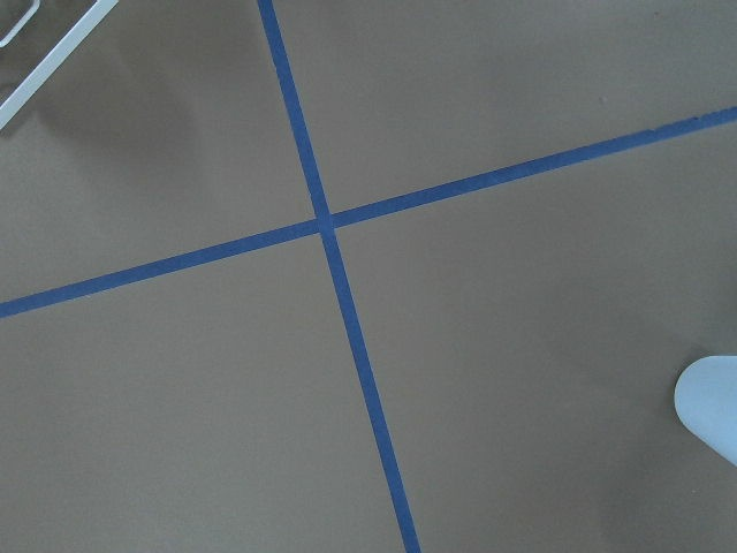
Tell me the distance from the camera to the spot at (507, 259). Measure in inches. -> about 14.4 inches
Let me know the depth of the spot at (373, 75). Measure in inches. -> about 14.4 inches
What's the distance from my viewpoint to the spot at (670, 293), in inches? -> about 14.5 inches
